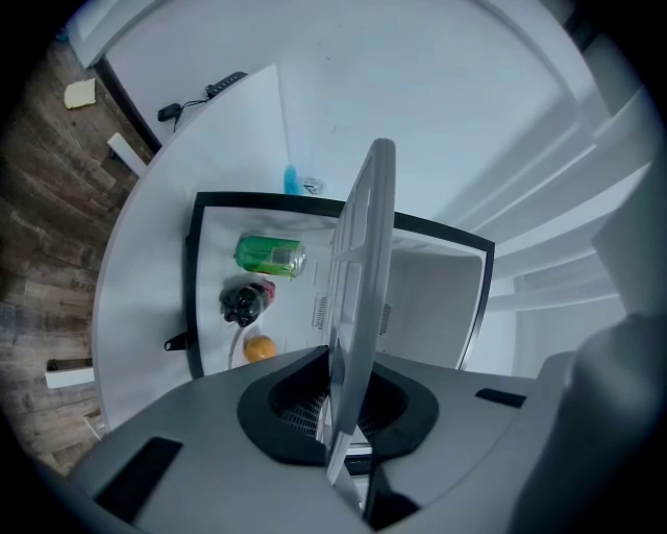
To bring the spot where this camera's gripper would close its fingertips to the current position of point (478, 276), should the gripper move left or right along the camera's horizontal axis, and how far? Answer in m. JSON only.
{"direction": "right", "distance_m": 0.216}

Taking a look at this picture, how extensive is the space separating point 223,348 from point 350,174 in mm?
724

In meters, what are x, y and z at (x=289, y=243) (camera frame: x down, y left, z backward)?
(-0.040, 0.068, -0.240)

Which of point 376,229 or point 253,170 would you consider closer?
point 376,229

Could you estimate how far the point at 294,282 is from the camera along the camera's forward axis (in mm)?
381

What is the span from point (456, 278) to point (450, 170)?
0.570 metres

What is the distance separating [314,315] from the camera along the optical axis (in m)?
0.391

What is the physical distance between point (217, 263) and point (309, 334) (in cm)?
28.4

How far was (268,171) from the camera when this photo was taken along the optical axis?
1.312ft

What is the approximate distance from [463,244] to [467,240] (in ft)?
0.037

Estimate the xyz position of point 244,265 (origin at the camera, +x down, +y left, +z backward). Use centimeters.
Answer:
(-0.6, 14.6, -24.1)

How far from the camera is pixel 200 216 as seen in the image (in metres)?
0.163

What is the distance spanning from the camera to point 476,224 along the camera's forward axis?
76.6 centimetres

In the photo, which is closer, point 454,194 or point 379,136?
point 379,136

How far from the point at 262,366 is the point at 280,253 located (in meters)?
0.182

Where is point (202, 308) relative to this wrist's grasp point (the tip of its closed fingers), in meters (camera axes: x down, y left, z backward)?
(0.001, 0.189, -0.070)

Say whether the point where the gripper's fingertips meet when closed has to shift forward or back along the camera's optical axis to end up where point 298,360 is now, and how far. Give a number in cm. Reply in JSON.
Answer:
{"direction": "back", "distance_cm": 2.4}

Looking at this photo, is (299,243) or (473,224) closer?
(299,243)

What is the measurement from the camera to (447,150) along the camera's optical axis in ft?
1.382

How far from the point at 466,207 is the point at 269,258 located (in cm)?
96.8

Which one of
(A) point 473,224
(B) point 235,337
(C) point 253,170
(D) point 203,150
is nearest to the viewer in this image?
(D) point 203,150

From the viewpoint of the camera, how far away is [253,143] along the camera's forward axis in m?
0.281

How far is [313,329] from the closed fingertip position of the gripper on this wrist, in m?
0.306

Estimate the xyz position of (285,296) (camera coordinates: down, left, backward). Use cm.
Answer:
(6.9, 11.9, -38.2)

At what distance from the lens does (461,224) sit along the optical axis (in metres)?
0.808

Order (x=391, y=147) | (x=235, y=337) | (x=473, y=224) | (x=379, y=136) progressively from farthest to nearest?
(x=473, y=224) → (x=379, y=136) → (x=235, y=337) → (x=391, y=147)

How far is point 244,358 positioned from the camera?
277 millimetres
